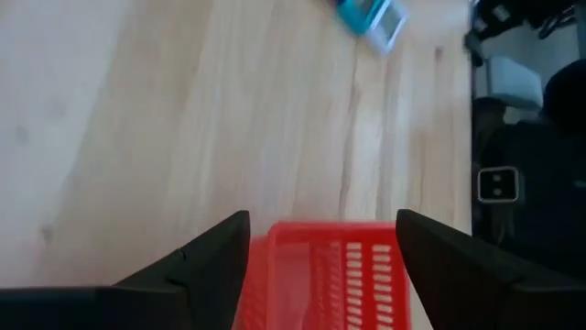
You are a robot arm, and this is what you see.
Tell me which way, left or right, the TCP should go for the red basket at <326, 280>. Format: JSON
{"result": "right"}
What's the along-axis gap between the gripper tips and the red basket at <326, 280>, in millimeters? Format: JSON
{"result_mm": 89}
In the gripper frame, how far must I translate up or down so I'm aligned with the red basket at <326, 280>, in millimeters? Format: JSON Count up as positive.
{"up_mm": -104}
